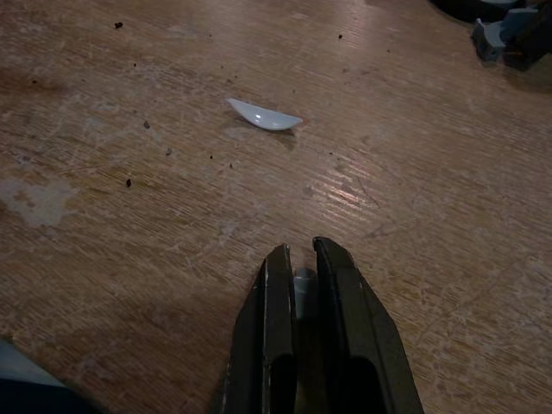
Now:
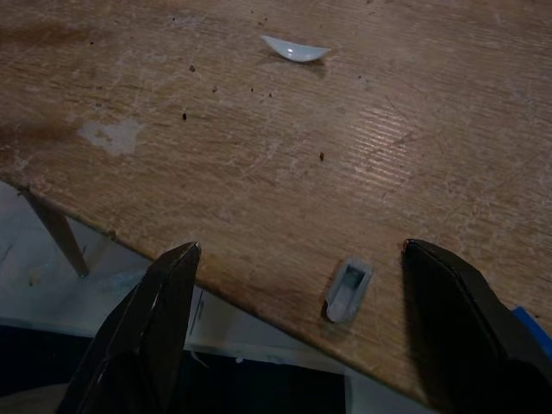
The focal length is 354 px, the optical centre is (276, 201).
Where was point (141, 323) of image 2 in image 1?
on the gripper
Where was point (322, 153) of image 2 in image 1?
moved
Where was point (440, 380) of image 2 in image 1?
on the gripper
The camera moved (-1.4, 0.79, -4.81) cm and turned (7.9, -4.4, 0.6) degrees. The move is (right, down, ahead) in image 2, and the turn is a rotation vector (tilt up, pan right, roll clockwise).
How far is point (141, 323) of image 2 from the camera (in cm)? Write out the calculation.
Same point in image 1: it moves with the camera, so can't triangulate
Depth: about 6.8 cm
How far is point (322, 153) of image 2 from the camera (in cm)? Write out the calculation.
Same point in image 1: it moved, so can't triangulate
Depth: about 12.6 cm
